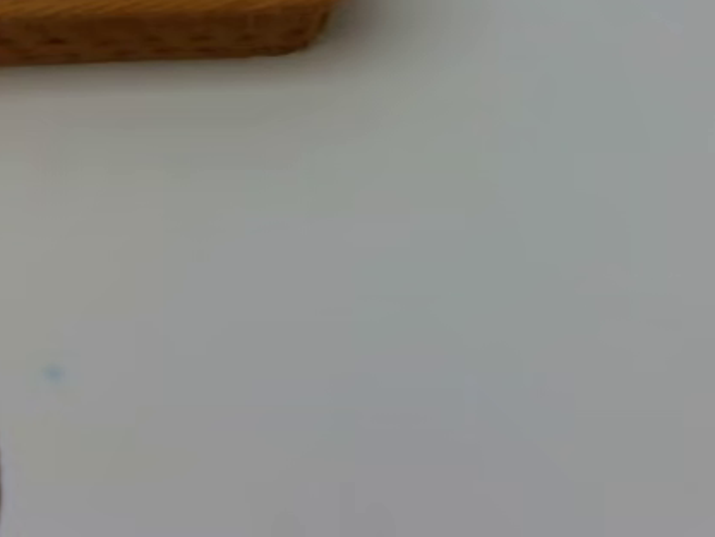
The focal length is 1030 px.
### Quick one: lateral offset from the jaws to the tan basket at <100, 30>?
Approximately 12.2 cm to the left.

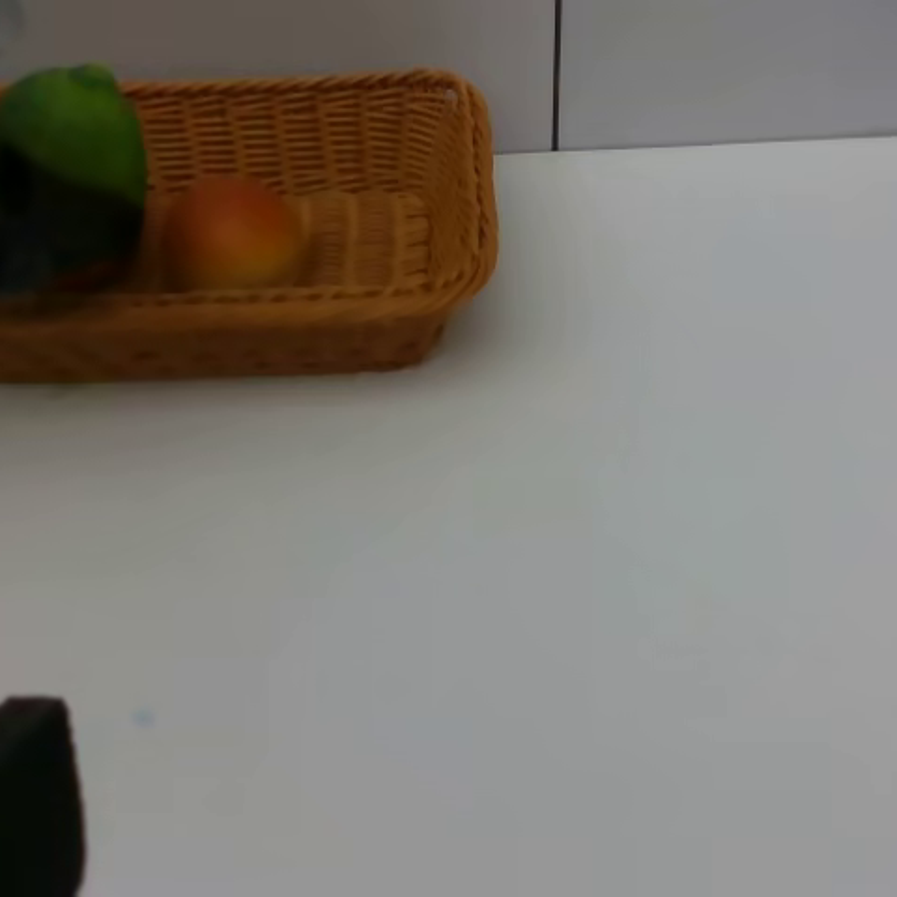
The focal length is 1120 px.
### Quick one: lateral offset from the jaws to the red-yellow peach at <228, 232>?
Approximately 11.2 cm to the left.

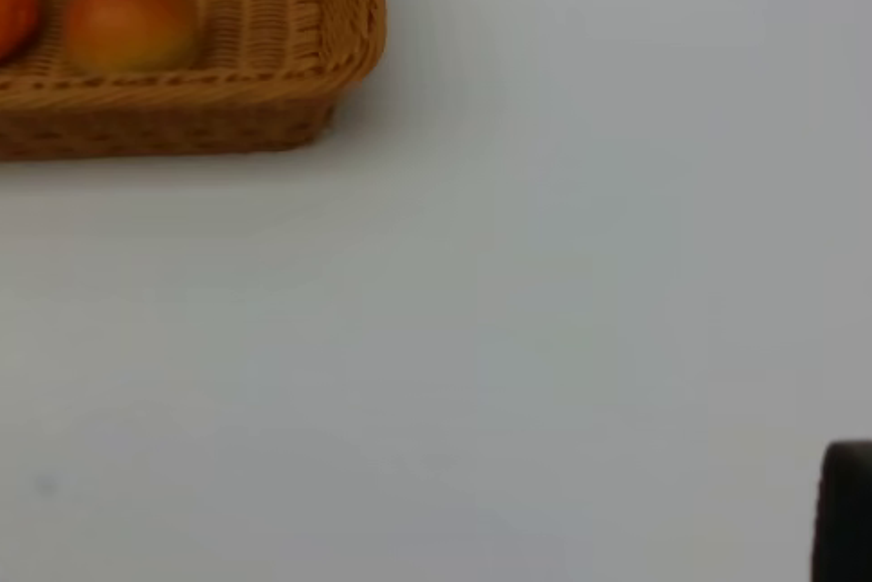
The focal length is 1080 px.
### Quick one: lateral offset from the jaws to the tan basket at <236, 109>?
Approximately 5.7 cm to the left.

